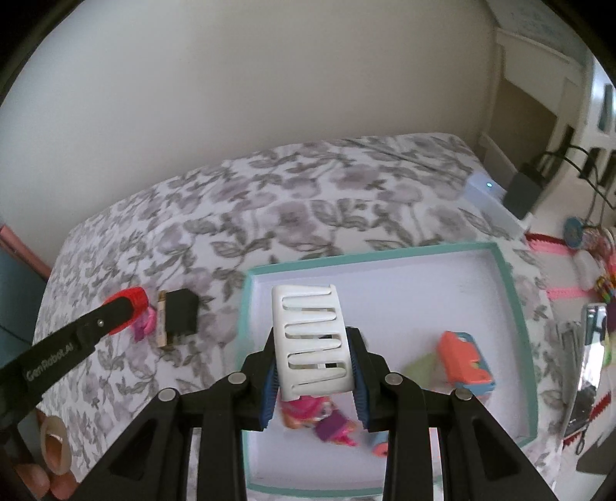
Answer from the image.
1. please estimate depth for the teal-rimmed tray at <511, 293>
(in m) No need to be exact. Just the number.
0.19
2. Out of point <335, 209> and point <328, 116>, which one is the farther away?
point <328, 116>
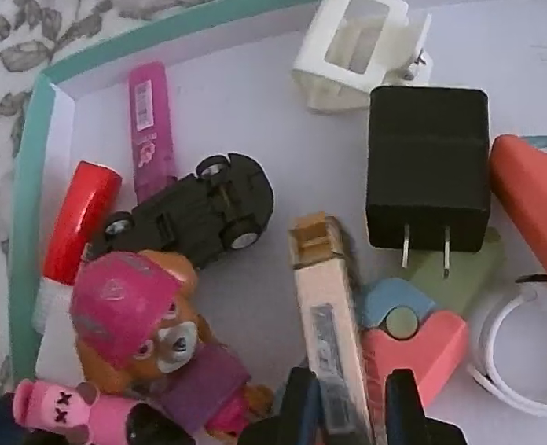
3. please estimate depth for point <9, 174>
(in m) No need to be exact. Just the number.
0.25
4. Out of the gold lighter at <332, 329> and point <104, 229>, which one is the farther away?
point <104, 229>
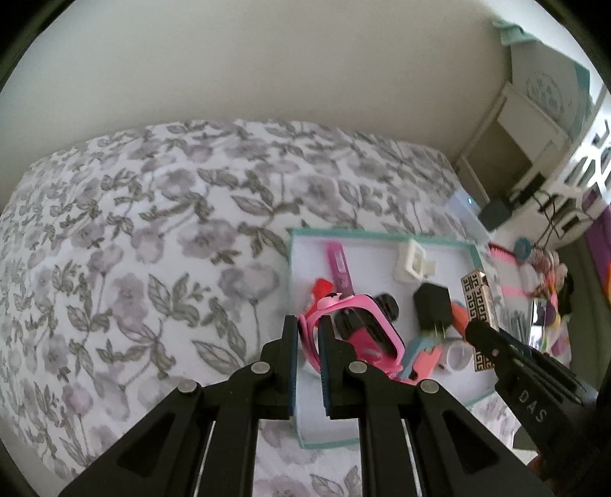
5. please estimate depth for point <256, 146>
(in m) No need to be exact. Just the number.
0.36
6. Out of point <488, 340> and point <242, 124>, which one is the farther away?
point <242, 124>
